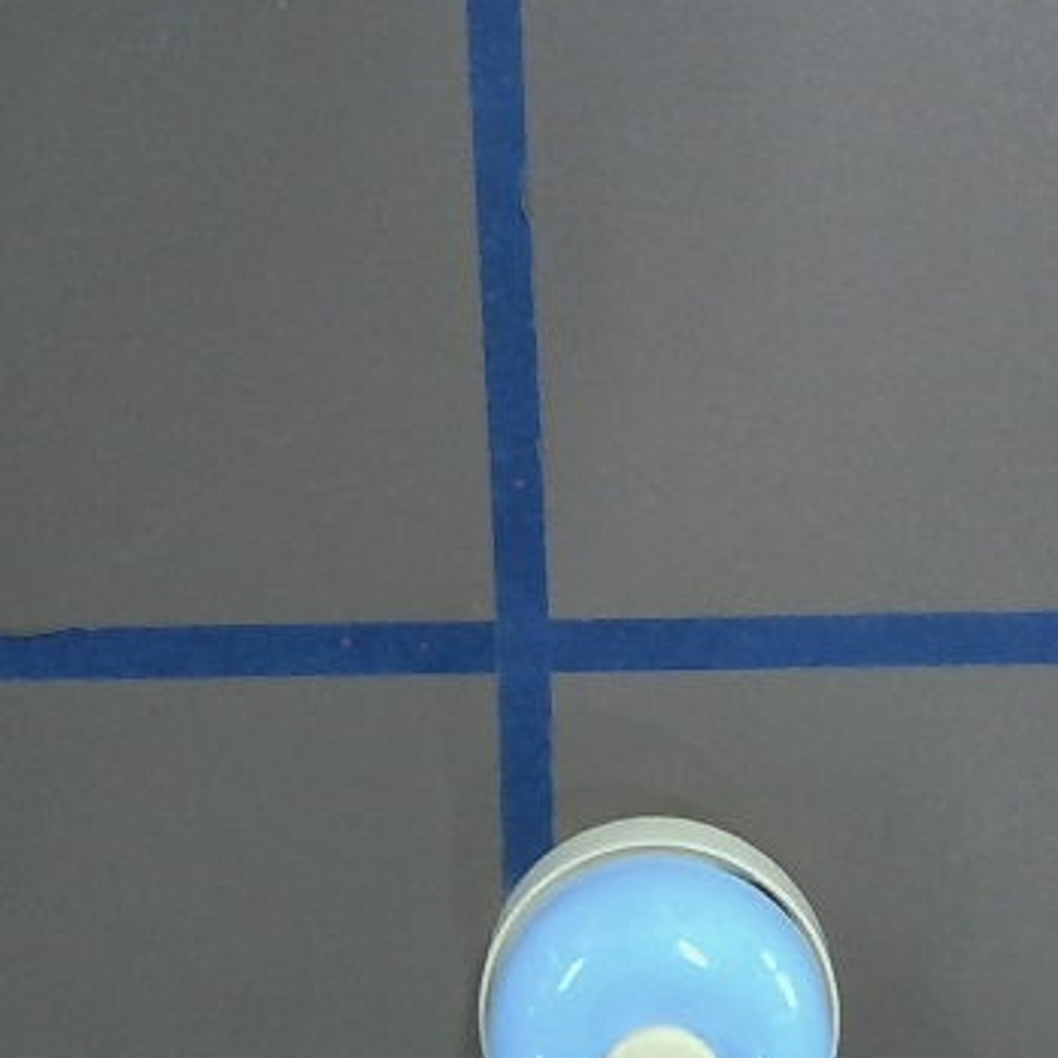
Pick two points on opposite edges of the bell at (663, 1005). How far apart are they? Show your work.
True size ≈ 6.1 cm
Edges: (482, 1052), (829, 963)
Apparent size = √((829 - 482)² + (1052 - 963)²) = 358 px
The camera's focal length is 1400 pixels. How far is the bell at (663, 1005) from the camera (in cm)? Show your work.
Distance from the camera = focal length × true size / apparent size = 1400 × 6.1 / 358 = 23.9 cm
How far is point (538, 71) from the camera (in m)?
0.254
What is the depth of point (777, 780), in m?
0.258
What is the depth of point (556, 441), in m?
0.258
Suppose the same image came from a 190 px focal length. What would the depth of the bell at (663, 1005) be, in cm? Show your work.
Distance from the camera = focal length × true size / apparent size = 190 × 6.1 / 358 = 3.2 cm
